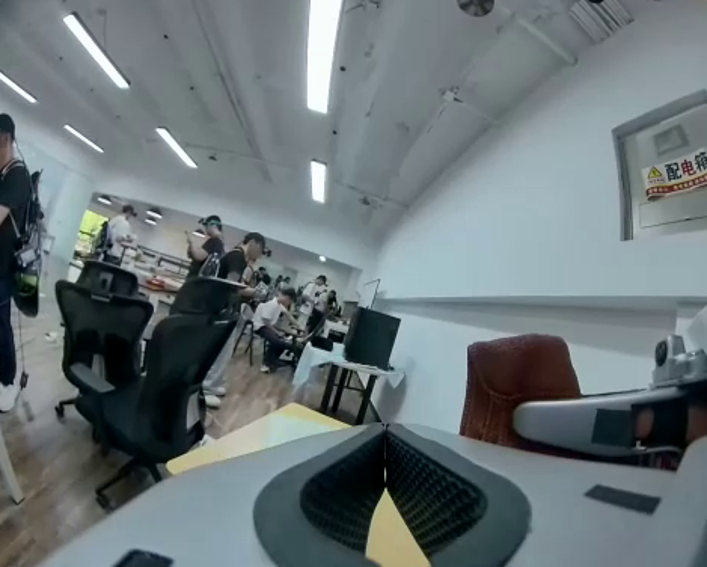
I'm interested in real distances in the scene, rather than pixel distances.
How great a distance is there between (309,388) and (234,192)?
176.79 inches

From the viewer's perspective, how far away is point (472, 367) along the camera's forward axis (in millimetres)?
146

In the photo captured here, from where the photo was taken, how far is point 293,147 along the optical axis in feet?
11.594

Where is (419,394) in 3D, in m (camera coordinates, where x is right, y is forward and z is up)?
(0.540, 1.690, -0.919)

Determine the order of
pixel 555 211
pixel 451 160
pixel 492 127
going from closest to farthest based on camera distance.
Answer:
pixel 555 211, pixel 492 127, pixel 451 160

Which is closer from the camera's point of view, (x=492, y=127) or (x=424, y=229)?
(x=492, y=127)

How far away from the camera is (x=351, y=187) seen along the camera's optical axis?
387.9 centimetres

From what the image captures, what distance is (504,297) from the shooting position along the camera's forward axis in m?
1.024

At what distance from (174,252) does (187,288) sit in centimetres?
542.5

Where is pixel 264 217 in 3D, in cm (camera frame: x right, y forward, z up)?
(-200.9, 502.2, 149.4)

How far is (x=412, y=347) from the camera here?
2.157 m

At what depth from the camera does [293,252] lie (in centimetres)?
542.4

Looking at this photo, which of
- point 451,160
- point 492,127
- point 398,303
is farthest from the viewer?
point 398,303

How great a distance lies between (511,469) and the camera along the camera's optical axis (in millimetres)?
44

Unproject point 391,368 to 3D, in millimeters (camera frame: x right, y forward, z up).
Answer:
(337, 1962, -780)

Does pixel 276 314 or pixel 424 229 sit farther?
pixel 276 314

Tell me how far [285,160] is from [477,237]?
12.623ft

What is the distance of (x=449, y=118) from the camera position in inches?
74.41

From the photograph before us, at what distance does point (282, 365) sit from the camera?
3.325 m

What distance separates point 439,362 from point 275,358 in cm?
240.9

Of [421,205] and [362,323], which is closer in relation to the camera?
[362,323]

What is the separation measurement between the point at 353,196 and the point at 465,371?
3.804 m

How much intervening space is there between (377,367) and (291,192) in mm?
4558
